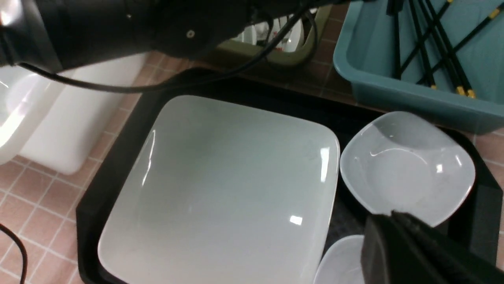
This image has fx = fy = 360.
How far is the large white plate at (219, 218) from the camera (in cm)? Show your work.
Actual size ~ 24.4 cm
Opposite edges: (125, 181), (328, 225)
Apparent size = sqrt((328 - 125)**2 + (225 - 181)**2) = 208 px
Depth = focal length * actual size / apparent size = 360 * 24.4 / 208 = 42.2 cm
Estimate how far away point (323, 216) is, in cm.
39.4
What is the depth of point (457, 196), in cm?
37.4
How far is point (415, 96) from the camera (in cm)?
36.8
